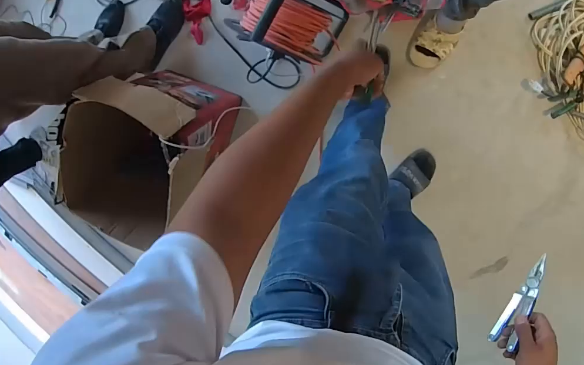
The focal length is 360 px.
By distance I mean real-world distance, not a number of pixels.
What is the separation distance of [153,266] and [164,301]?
34 millimetres

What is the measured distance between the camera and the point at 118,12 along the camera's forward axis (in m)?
1.115

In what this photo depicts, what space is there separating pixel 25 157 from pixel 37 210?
0.267 meters

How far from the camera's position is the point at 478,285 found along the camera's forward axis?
1330 mm

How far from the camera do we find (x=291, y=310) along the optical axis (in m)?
0.464

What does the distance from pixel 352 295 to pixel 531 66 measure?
0.978 meters

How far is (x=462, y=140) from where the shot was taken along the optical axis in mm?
1105

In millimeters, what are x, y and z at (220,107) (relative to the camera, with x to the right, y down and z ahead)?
(-213, -217, 1031)

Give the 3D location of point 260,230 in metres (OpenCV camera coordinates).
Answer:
(-0.030, 0.045, 0.342)

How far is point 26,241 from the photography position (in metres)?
1.539

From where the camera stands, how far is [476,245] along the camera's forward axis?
4.157ft

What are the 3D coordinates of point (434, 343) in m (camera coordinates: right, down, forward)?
(0.210, 0.246, 0.480)

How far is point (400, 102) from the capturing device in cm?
107.9

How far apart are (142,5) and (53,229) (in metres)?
1.073

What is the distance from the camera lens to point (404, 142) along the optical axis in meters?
1.145

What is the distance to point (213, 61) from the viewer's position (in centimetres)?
115.6

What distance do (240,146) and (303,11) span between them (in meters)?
0.599
